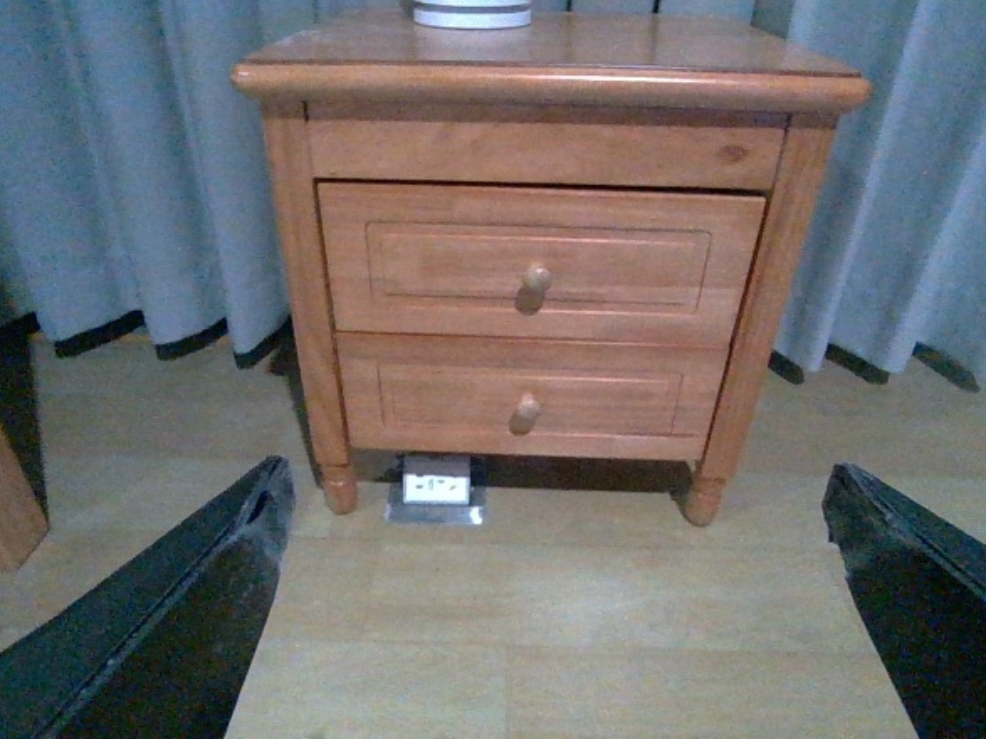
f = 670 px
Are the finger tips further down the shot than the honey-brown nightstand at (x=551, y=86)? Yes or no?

Yes.

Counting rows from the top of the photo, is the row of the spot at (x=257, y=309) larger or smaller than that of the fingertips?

Smaller.

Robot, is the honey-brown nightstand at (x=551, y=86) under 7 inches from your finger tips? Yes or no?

No.

